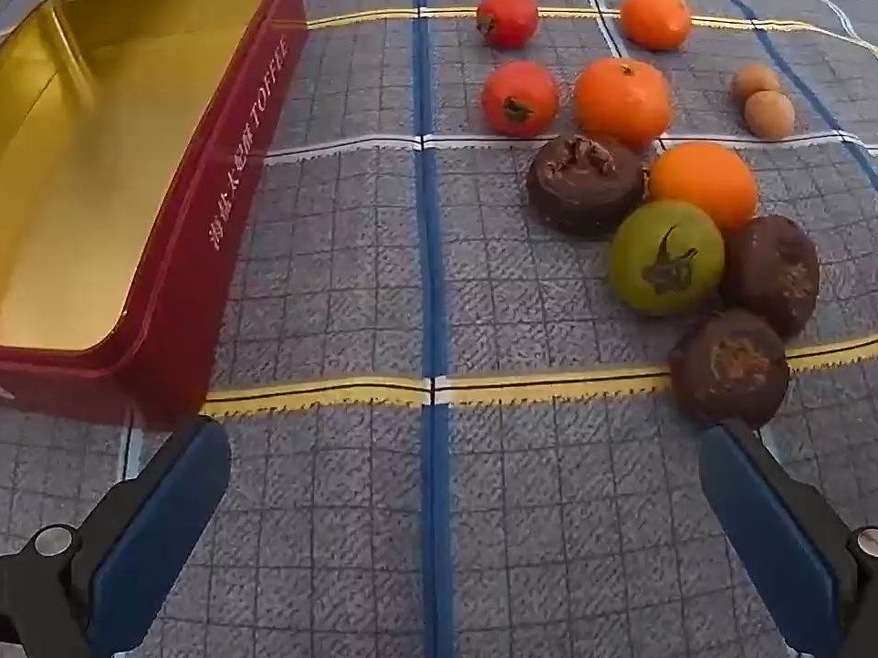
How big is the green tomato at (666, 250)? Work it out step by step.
True size: about 3.5 cm
Opposite edges: (666, 201), (666, 314)
Apparent size = 314 - 201 = 113 px
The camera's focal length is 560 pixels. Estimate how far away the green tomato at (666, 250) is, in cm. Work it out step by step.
Depth = focal length * true size / apparent size = 560 * 3.5 / 113 = 17.3 cm
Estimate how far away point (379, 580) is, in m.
0.13
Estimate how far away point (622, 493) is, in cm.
14.7
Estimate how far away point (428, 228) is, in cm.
20.2
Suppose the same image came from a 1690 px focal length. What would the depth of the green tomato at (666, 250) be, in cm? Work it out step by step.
Depth = focal length * true size / apparent size = 1690 * 3.5 / 113 = 52.3 cm
